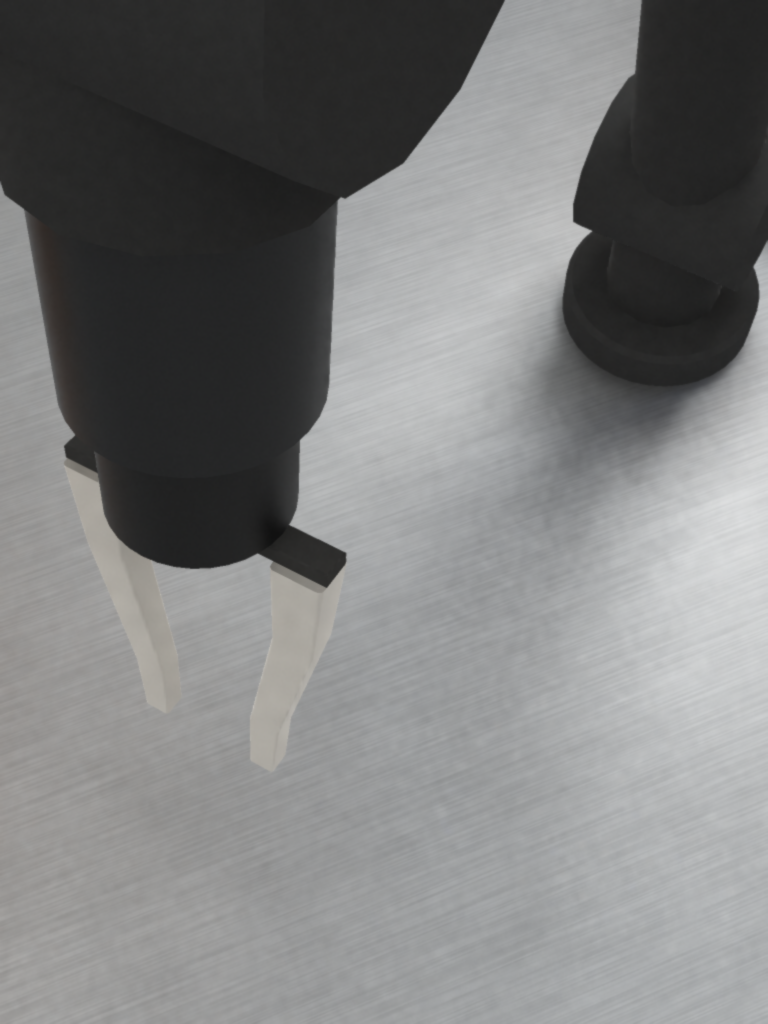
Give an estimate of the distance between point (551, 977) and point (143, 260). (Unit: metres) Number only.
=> 0.580
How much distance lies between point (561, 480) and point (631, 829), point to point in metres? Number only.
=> 0.240
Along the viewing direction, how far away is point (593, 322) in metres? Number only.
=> 0.895
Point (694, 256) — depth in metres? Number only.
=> 0.795
